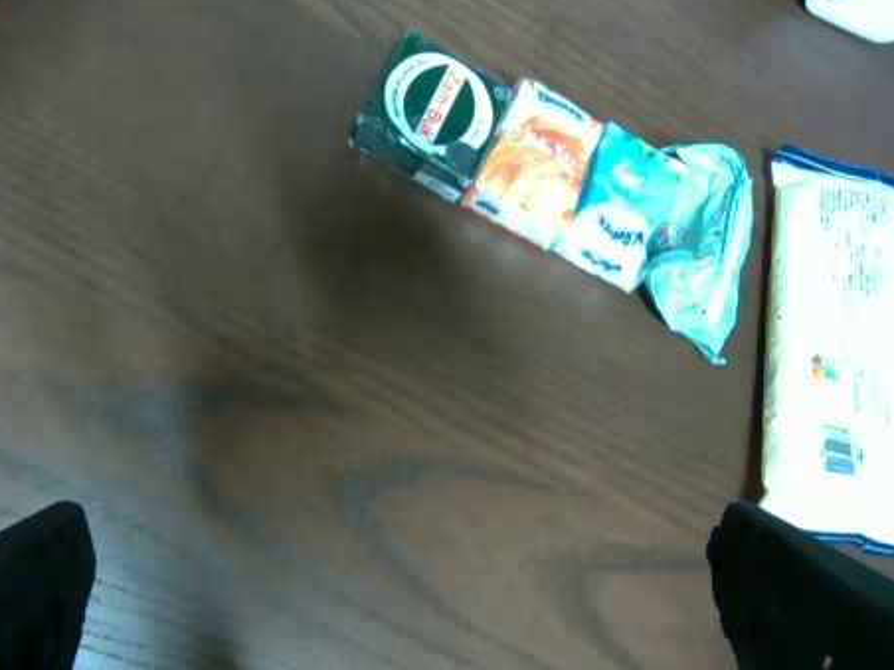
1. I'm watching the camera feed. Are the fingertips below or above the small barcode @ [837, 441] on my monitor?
below
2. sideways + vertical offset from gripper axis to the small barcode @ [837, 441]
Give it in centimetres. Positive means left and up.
-23.8, -13.9
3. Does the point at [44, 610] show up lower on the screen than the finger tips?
yes
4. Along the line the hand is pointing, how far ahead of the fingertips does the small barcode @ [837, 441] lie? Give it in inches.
8.2
